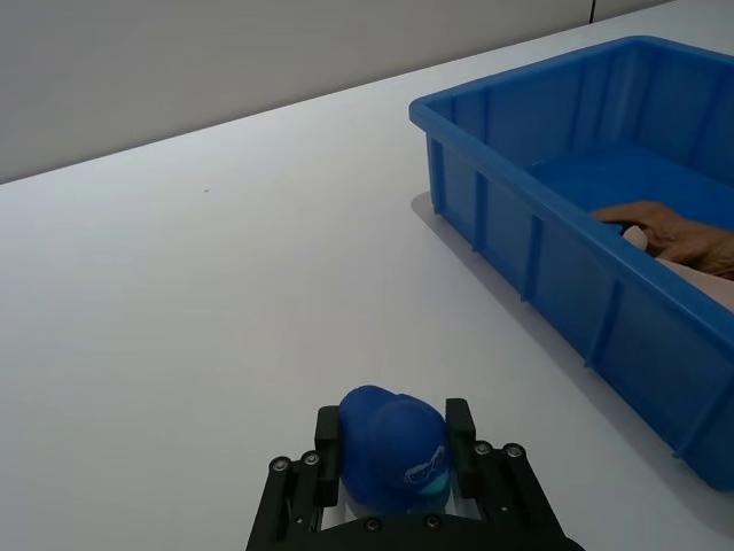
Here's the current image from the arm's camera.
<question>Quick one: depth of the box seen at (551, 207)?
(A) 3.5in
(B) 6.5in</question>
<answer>(B) 6.5in</answer>
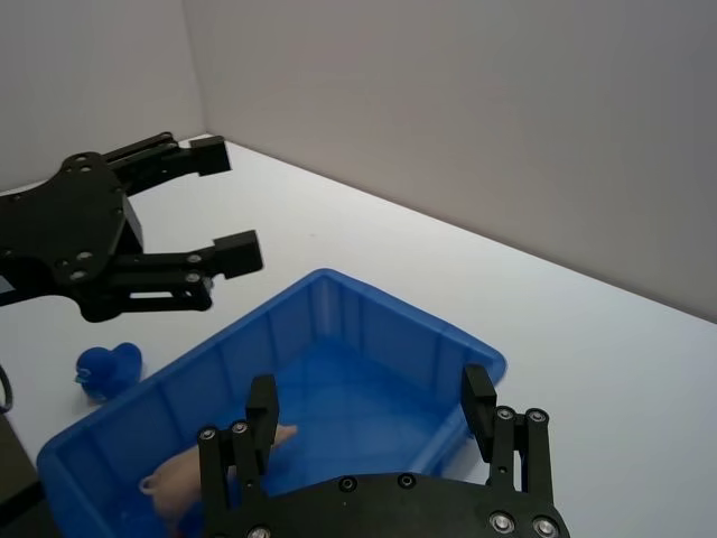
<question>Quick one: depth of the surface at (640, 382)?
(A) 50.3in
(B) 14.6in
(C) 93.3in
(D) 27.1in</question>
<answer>(B) 14.6in</answer>
